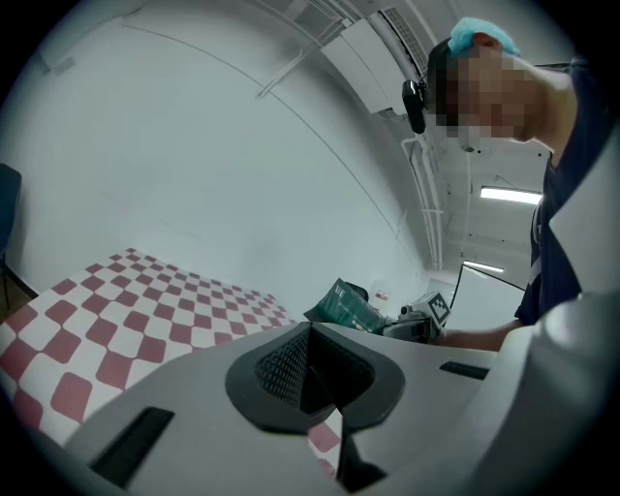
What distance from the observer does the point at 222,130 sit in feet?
2.22

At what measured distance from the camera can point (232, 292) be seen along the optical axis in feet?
2.64

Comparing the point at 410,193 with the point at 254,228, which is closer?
the point at 254,228

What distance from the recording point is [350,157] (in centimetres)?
133.8

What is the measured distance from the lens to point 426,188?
5.757 ft

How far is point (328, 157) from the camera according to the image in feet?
3.89

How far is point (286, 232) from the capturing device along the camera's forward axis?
1080mm

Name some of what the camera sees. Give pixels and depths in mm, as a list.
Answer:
- packet [345,302]: 230 mm

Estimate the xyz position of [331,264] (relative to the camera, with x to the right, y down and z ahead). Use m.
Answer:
(0.217, 0.161, 1.422)

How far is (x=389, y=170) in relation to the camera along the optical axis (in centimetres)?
184.2

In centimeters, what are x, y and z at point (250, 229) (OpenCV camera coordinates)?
(-39.2, -13.0, 92.2)

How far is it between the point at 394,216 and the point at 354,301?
7.633 feet

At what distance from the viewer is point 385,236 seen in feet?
6.53

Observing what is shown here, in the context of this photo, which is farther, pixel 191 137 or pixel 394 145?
pixel 394 145

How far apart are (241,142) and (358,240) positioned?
143.9 cm

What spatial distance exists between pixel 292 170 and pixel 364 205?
3.146 ft

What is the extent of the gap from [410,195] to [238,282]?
313.1 cm

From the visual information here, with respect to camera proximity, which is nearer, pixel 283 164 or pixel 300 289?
pixel 283 164
